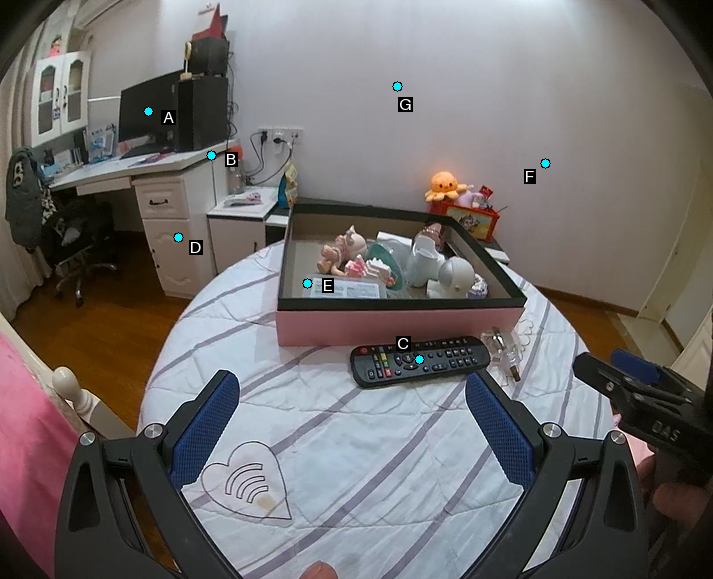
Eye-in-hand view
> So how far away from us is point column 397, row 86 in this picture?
1048 mm
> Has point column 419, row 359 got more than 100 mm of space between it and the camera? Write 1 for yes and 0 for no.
1
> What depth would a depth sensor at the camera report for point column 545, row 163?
1162 mm
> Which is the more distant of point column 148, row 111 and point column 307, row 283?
point column 148, row 111
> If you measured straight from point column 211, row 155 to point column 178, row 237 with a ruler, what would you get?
412 mm
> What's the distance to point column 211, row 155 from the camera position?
1036 mm
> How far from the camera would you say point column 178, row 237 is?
1043 mm
